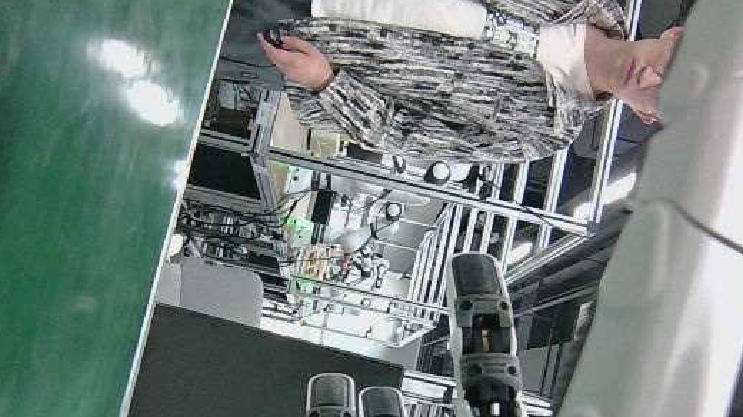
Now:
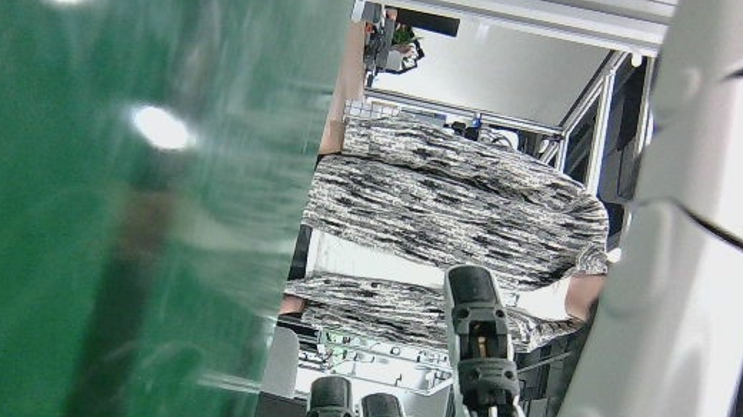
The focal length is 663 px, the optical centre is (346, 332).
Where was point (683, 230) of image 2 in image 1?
moved
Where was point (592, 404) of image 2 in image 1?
on the gripper
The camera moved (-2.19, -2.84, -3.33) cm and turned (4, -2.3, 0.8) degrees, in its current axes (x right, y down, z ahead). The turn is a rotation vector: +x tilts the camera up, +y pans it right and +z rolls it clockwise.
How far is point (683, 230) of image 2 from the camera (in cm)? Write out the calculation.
Same point in image 1: it moved, so can't triangulate
Depth ≈ 7.1 cm
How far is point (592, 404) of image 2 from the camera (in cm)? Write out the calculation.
Same point in image 1: it moves with the camera, so can't triangulate
Depth ≈ 7.3 cm
